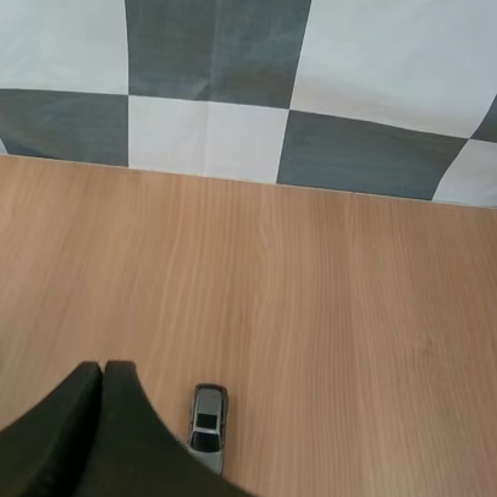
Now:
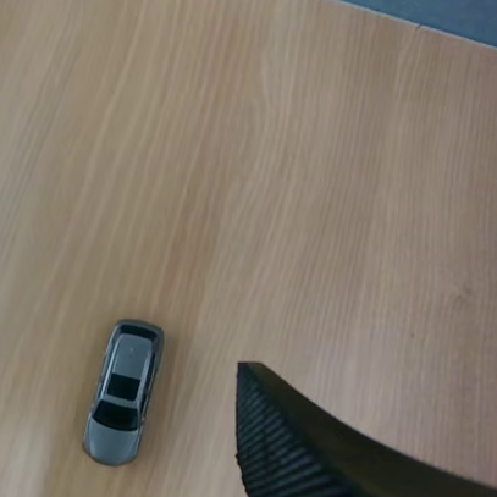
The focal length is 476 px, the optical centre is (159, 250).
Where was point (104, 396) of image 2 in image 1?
[195, 428]
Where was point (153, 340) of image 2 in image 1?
[221, 391]
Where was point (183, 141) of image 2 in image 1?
[219, 276]
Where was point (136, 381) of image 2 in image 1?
[214, 417]
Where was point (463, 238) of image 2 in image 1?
[416, 312]
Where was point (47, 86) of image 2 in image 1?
[131, 255]
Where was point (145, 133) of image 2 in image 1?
[195, 275]
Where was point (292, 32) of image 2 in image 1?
[274, 207]
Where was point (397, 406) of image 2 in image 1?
[401, 427]
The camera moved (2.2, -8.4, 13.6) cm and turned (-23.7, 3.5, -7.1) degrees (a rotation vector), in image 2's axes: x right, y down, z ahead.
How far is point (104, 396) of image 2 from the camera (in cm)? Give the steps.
In image 1: (195, 428)
Lens distortion: small
Without the rotation = (195, 428) rotated by (23.7, -3.5, 7.1) degrees = (155, 225)
Shift in y = 225 − 396 = -171 px
Pixels from centre = 225 − 250 = -25 px
Depth = (focal length × move down − pixels from centre × move ahead) ÷ shift = (476 × (-8.4) − (-25) × 13.6) ÷ (-171) = (-3998.4 − (-340)) ÷ (-171) = -3658.4 ÷ (-171) = 21.4 cm
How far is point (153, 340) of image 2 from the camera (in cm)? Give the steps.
In image 1: (221, 391)
Lens distortion: small
Without the rotation = (221, 391) rotated by (23.7, -3.5, 7.1) degrees = (184, 195)
Shift in y = 195 − 340 = -145 px
Pixels from centre = 195 − 250 = -55 px
Depth = (focal length × move down − pixels from centre × move ahead) ÷ shift = (476 × (-8.4) − (-55) × 13.6) ÷ (-145) = (-3998.4 − (-748)) ÷ (-145) = -3250.4 ÷ (-145) = 22.4 cm
